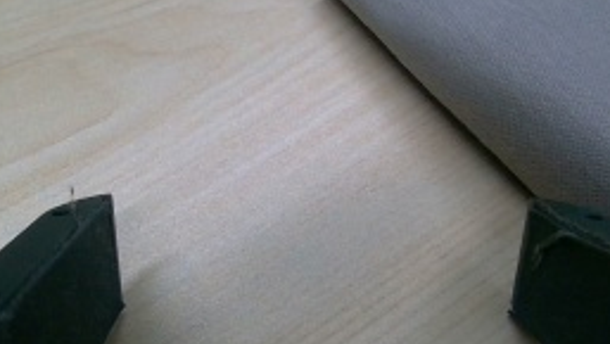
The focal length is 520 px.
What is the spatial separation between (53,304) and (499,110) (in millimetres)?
89

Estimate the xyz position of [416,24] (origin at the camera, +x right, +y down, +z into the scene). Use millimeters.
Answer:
(25, -33, 119)

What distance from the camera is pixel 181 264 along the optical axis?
4.08 inches

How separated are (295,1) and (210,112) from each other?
4.4 centimetres

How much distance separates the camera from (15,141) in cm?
11.7

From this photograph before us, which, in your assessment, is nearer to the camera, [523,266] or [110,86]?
[523,266]

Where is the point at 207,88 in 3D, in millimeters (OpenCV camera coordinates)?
(-24, -20, 128)

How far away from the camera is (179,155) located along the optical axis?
0.12 metres

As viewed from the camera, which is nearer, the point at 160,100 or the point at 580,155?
the point at 580,155

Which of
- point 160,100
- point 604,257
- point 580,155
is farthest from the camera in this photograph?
point 160,100

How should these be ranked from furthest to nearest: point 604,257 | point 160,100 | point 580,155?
1. point 160,100
2. point 580,155
3. point 604,257

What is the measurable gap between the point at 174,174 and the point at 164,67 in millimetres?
32

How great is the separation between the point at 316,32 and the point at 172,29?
3.8 cm

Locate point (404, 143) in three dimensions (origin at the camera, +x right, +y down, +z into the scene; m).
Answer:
(0.023, -0.006, 0.122)

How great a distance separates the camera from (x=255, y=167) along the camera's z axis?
4.59 inches

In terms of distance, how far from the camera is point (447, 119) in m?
0.13

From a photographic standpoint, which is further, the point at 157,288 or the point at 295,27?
the point at 295,27

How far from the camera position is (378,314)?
100 mm

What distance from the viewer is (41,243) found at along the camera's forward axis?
0.07 m

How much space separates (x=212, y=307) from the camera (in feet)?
0.33

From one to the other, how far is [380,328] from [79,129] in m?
0.08

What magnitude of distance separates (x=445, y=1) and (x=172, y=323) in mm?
90

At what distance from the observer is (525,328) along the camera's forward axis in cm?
10.0
